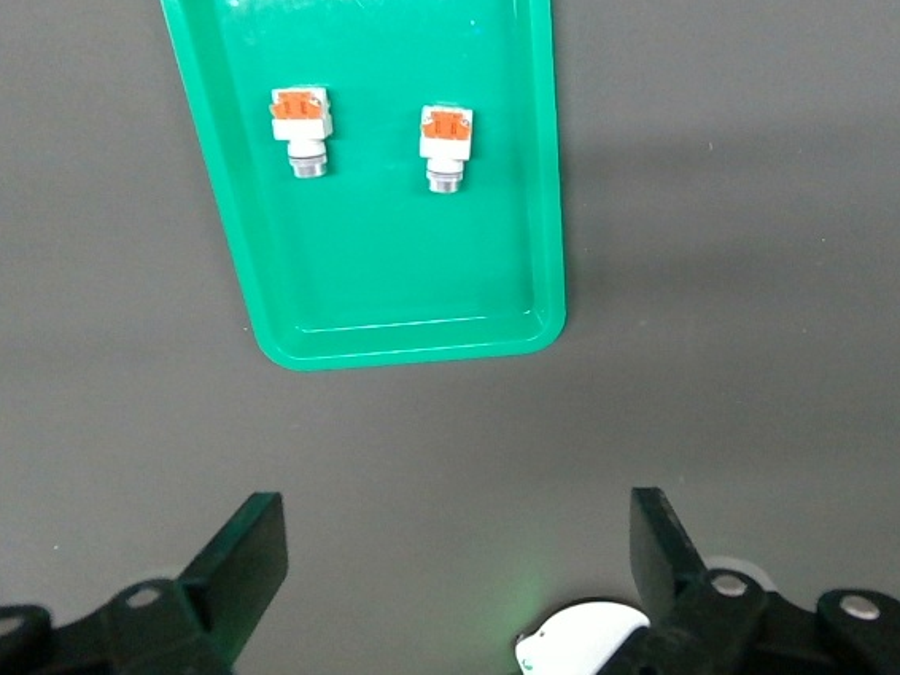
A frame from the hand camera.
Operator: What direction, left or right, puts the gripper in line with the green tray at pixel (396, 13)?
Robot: left
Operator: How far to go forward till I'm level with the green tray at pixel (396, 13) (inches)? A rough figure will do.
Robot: 12
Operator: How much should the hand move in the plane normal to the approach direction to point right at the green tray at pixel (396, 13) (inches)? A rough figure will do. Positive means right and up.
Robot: -3, 10
